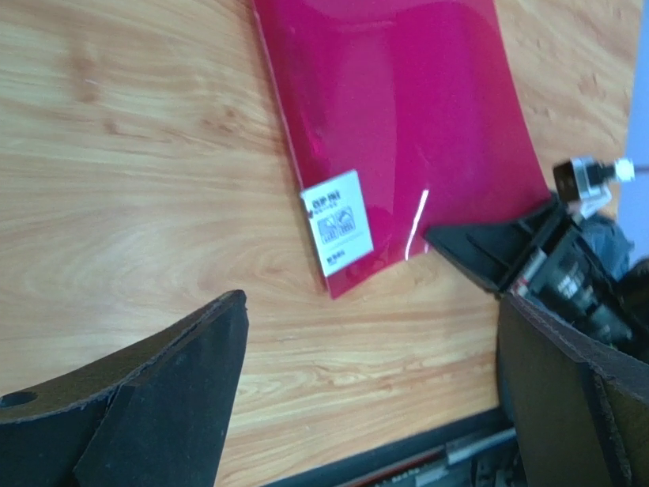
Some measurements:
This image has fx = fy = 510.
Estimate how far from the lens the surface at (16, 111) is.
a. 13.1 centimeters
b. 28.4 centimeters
b
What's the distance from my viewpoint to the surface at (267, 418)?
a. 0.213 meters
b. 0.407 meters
b
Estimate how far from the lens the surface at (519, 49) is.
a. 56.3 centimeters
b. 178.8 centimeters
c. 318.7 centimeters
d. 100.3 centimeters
a
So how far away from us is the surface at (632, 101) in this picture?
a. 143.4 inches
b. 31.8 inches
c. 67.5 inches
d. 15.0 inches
b
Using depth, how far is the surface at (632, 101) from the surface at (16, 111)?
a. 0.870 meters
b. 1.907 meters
a
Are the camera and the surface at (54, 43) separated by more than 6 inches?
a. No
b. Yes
b
